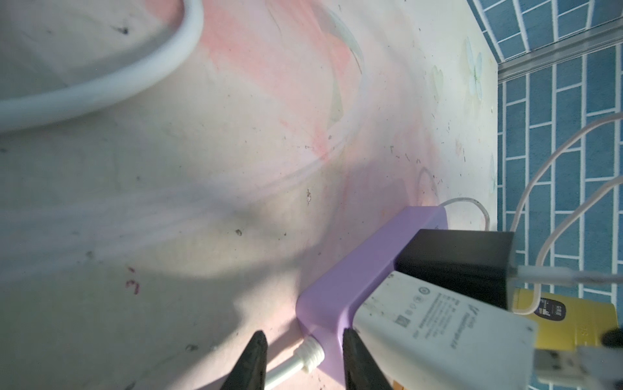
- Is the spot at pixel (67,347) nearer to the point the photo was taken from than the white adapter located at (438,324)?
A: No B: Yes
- B: Yes
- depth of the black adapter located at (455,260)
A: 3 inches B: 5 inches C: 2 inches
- B: 5 inches
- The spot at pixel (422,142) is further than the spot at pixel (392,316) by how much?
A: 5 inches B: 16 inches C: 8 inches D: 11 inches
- A: 5 inches
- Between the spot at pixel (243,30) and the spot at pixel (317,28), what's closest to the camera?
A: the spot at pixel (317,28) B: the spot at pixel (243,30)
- B: the spot at pixel (243,30)
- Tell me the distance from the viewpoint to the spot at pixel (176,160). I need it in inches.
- 3 inches
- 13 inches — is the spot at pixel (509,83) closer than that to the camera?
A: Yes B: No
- B: No
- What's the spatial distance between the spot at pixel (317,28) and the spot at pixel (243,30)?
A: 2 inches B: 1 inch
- A: 2 inches
